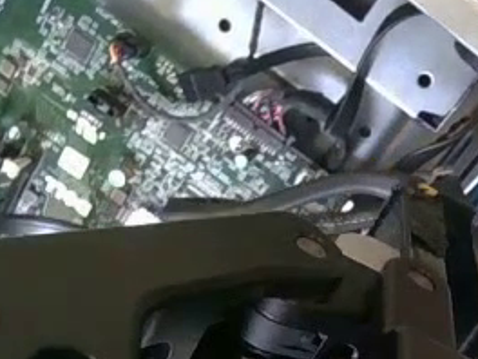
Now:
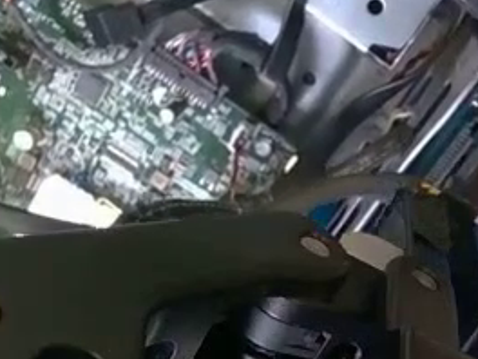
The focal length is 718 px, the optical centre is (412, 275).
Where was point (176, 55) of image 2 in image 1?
[252, 109]
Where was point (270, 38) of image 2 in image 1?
[334, 98]
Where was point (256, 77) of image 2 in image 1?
[319, 130]
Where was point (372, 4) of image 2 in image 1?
[422, 79]
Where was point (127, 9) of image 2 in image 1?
[214, 71]
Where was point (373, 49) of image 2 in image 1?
[422, 115]
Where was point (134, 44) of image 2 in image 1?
[217, 99]
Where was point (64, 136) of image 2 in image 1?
[151, 176]
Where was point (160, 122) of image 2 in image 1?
[234, 166]
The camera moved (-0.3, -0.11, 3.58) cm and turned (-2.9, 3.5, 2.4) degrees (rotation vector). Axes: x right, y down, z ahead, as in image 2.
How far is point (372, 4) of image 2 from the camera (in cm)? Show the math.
Same point in image 1: (422, 79)
Lens distortion: small
With the camera's turn undone = (422, 79) rotated by (2.9, -3.5, -2.4) degrees = (369, 40)
Shift in y = 40 - 4 = 36 px
Pixels from centre = 40 - 275 = -235 px
Depth = (focal length * move down - pixels from centre * move ahead) / shift = (718 * (-0.11) - (-235) * 3.58) / 36 = (-78.98 - (-841.3)) / 36 = 762.32 / 36 = 21.2 cm
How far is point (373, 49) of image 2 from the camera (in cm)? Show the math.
Same point in image 1: (422, 115)
Lens distortion: small
With the camera's turn undone = (422, 115) rotated by (2.9, -3.5, -2.4) degrees = (370, 77)
Shift in y = 77 - 49 = 28 px
Pixels from centre = 77 - 275 = -198 px
Depth = (focal length * move down - pixels from centre * move ahead) / shift = (718 * (-0.11) - (-198) * 3.58) / 28 = (-78.98 - (-708.84)) / 28 = 629.86 / 28 = 22.5 cm
